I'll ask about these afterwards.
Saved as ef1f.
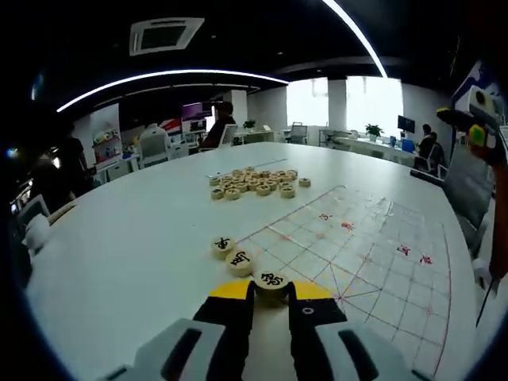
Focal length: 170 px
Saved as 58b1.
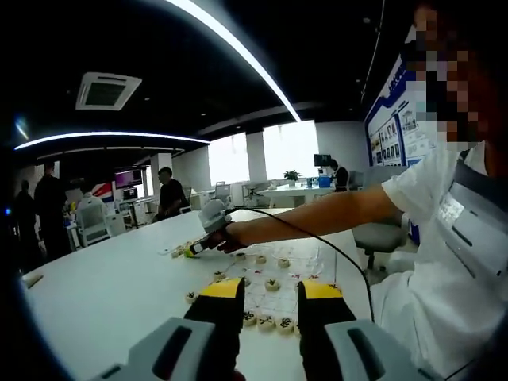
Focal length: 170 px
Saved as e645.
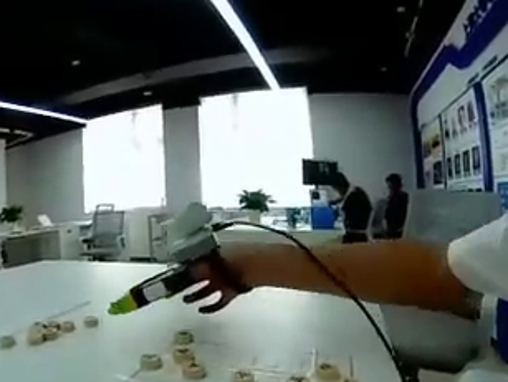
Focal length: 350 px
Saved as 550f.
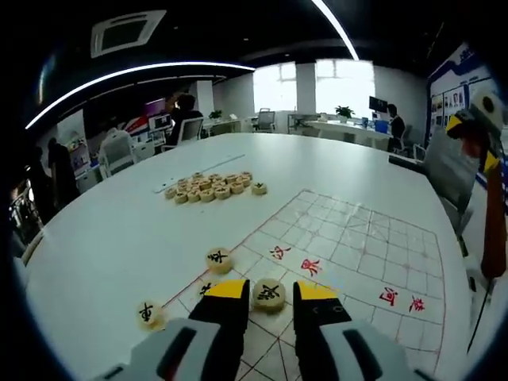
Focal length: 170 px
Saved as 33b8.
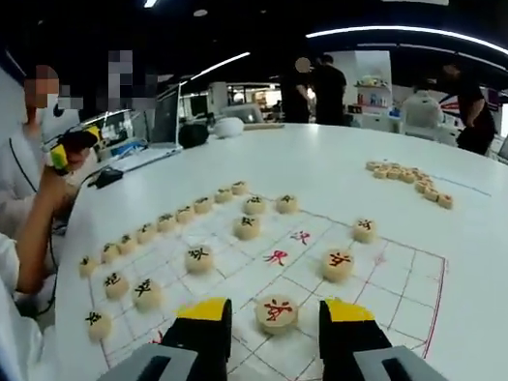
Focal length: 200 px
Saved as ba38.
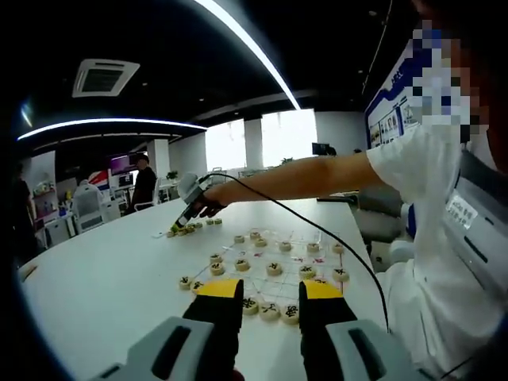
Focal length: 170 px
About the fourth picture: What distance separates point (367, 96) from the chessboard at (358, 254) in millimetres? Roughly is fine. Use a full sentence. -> Between point (367, 96) and the chessboard at (358, 254), the distance is 4725 mm.
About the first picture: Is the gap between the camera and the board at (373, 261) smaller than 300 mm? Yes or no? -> Yes
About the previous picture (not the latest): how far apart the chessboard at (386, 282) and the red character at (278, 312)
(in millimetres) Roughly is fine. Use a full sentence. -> The chessboard at (386, 282) and the red character at (278, 312) sit about 87 mm from each other.
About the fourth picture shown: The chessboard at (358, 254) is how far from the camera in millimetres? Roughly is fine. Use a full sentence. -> Judging by eye, the chessboard at (358, 254) is 156 mm from the camera.
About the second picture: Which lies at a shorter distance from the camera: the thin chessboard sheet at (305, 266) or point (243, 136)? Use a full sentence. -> From the camera's viewpoint, the closer of the thin chessboard sheet at (305, 266) and point (243, 136) is the thin chessboard sheet at (305, 266).
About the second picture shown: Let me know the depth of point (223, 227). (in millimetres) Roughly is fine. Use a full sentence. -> The distance between the lens and point (223, 227) is 420 mm.
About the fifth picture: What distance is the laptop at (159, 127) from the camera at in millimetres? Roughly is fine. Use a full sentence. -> The camera is separated from the laptop at (159, 127) by 823 mm.
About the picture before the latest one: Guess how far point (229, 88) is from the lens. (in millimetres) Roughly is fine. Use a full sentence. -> The distance from the camera to point (229, 88) comes out to 5083 mm.
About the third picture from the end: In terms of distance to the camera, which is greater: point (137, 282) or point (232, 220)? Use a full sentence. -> Of the pair point (137, 282) and point (232, 220), the one farther out is point (232, 220).
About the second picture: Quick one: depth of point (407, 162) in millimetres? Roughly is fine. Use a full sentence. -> Looking through the camera, point (407, 162) is about 1805 mm away.
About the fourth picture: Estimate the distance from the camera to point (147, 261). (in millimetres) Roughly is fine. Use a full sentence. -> Relative to the camera, point (147, 261) sits at a depth of 158 mm.
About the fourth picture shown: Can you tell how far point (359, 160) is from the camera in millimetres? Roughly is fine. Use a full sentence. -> The range from the camera to point (359, 160) is 446 mm.
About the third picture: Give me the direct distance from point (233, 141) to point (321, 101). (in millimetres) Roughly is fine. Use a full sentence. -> Taking depth into account, point (233, 141) and point (321, 101) are 1426 mm apart.
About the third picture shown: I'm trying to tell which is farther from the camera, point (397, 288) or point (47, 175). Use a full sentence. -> Of point (397, 288) and point (47, 175), the one with the larger depth is point (47, 175).
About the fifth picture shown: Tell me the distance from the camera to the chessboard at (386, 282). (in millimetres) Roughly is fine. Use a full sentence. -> The distance from the camera to the chessboard at (386, 282) is 119 mm.
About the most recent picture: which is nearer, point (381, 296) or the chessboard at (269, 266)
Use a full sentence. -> Of point (381, 296) and the chessboard at (269, 266), nearest the camera position is point (381, 296).
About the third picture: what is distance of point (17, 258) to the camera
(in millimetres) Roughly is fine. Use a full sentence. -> The estimated depth of point (17, 258) from the camera is 3614 mm.
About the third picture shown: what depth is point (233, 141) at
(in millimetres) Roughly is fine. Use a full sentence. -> From where the picture was taken, point (233, 141) is about 5160 mm away.
